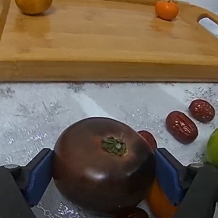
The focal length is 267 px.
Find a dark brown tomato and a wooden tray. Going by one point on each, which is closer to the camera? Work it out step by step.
Dark brown tomato: at (103, 163), depth ≈ 12.9 cm
Wooden tray: at (107, 39), depth ≈ 32.0 cm
Comparison: 12.9 < 32.0
Closer: dark brown tomato
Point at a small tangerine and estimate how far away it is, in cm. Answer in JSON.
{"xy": [166, 9], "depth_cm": 41.3}
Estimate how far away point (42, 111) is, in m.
0.215
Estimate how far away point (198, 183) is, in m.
0.087
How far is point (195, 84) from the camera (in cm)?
28.7
